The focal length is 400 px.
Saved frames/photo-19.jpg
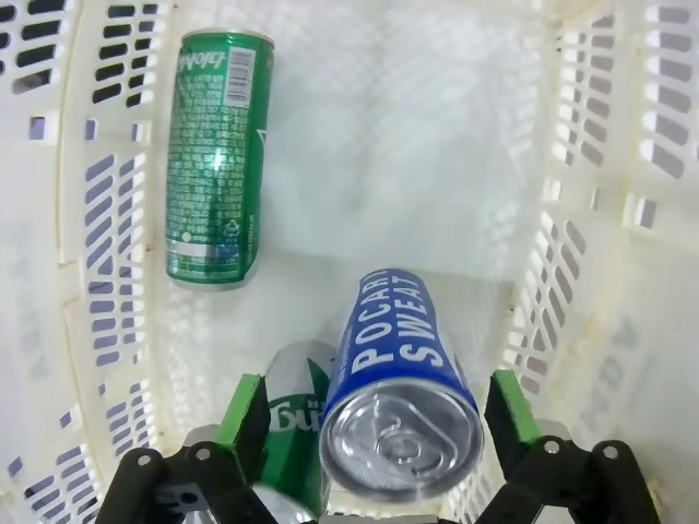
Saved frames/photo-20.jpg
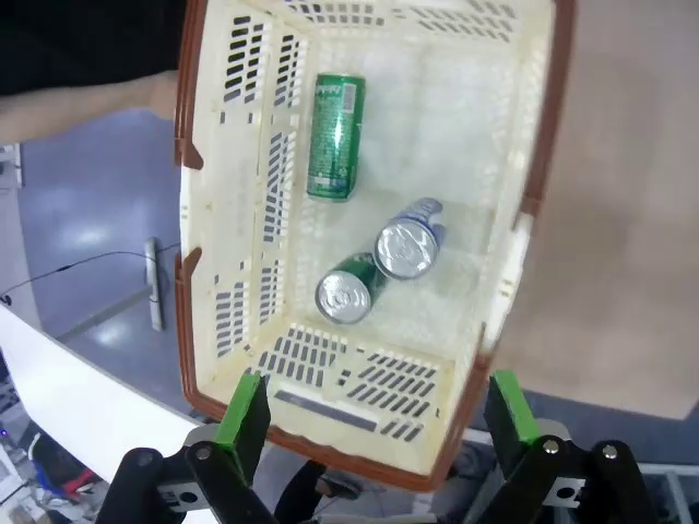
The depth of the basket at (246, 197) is 363 mm.
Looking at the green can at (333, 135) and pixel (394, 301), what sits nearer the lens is the green can at (333, 135).
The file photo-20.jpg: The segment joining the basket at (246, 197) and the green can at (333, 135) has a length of 104 mm.
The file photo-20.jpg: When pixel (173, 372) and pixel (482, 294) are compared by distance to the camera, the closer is pixel (482, 294).
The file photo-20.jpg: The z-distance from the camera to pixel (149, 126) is 1553 mm.
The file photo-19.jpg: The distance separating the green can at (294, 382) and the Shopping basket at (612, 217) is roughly 166 mm.
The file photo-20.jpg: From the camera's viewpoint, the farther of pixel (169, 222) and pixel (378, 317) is pixel (169, 222).
